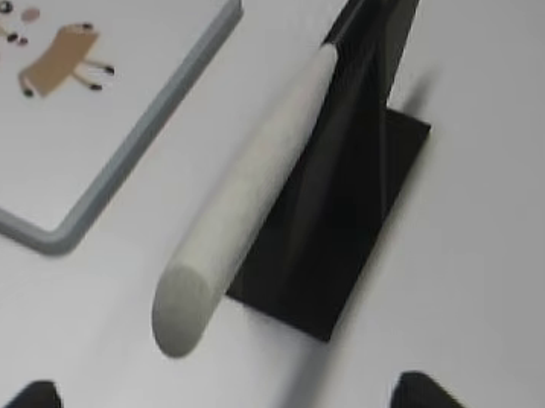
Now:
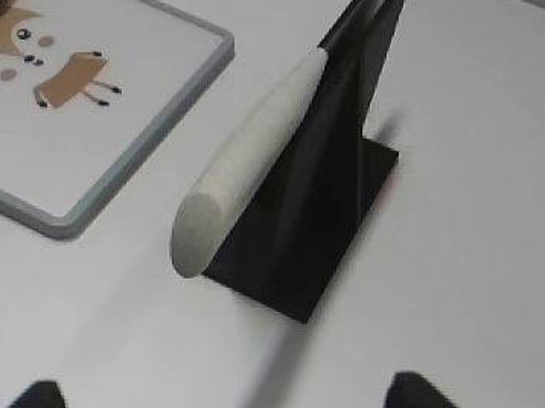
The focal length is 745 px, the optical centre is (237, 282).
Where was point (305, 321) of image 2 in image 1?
[326, 339]
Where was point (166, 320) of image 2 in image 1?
hidden
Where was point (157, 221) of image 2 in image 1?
[160, 225]
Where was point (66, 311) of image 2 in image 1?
[62, 339]
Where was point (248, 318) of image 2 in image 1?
[263, 338]
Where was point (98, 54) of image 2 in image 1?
[88, 26]
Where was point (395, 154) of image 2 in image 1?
[426, 128]
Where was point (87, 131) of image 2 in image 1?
[79, 122]
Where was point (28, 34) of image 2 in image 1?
[10, 7]
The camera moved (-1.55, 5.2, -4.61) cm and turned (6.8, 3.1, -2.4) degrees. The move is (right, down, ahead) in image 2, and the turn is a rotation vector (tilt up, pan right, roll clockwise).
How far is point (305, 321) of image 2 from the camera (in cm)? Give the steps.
Match in image 1: (326, 339)
Lens distortion: small
Without the rotation = (326, 339) rotated by (-6.8, -3.1, 2.4) degrees = (282, 432)
Parallax in y = 432 - 321 = 111 px
Pixels from centre = 432 - 282 = 150 px
Depth = (focal length · move down - pixels from centre · move ahead) / parallax = (745 · 5.2 - 150 · (-4.61)) / 111 = (3874 - (-691.5)) / 111 = 4565.5 / 111 = 41.1 cm
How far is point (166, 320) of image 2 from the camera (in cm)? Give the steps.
Match in image 1: hidden, so can't triangulate
Depth by eye ≈ 40.8 cm
